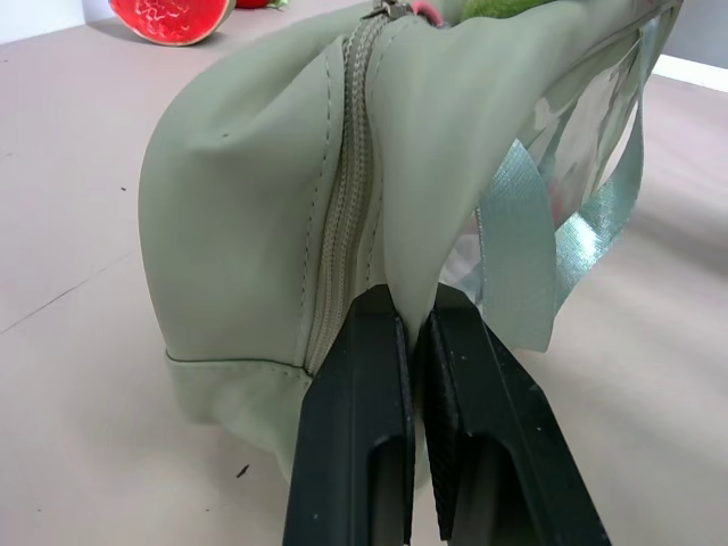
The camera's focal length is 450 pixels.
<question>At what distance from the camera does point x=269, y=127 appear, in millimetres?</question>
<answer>93mm.</answer>
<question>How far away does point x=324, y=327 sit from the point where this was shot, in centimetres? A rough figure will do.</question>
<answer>12cm.</answer>
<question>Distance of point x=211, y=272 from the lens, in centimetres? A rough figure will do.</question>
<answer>11cm.</answer>
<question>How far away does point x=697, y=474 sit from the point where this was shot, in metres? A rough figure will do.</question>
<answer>0.19m.</answer>
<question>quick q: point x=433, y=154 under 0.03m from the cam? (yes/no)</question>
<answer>No.</answer>
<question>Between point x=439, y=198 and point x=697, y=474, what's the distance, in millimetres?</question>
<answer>192mm.</answer>
